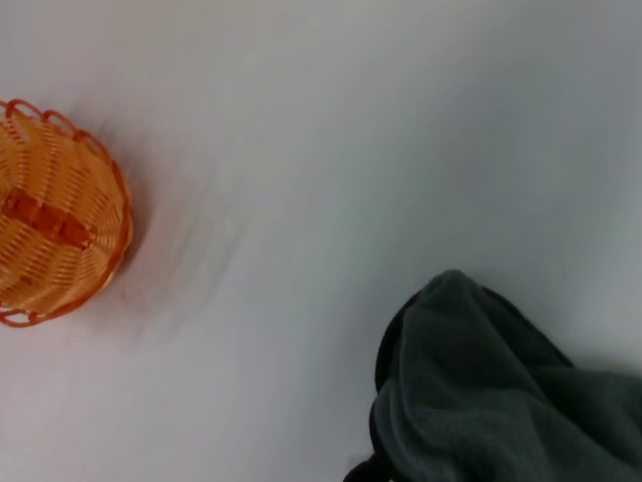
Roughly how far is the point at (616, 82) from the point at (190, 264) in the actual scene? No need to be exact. about 258 millimetres
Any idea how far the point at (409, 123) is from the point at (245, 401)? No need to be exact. about 186 millimetres
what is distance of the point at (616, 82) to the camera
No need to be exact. about 381 millimetres
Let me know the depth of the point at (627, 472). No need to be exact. about 338 millimetres
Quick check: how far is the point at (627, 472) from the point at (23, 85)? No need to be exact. about 404 millimetres
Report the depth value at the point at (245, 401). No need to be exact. about 406 millimetres
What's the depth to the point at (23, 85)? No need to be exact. about 438 millimetres
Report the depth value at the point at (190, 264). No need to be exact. about 415 millimetres
